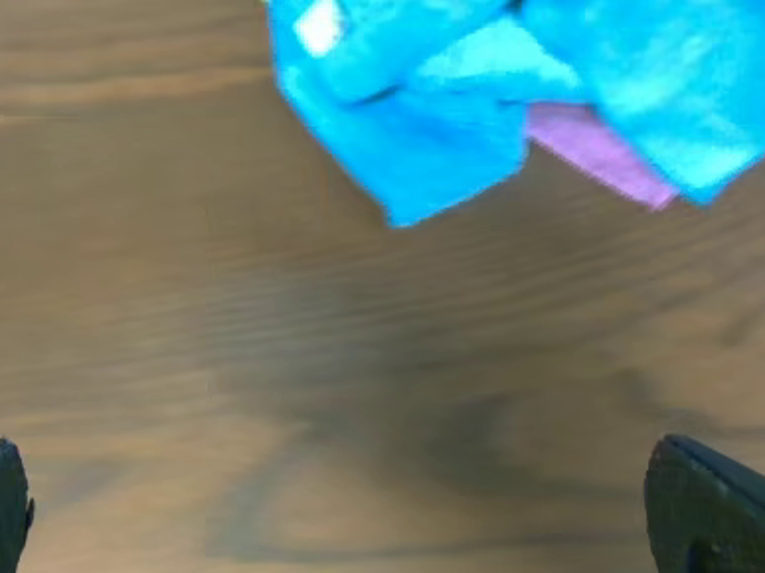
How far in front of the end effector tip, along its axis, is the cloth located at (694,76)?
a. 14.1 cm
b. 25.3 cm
b
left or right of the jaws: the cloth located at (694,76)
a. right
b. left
a
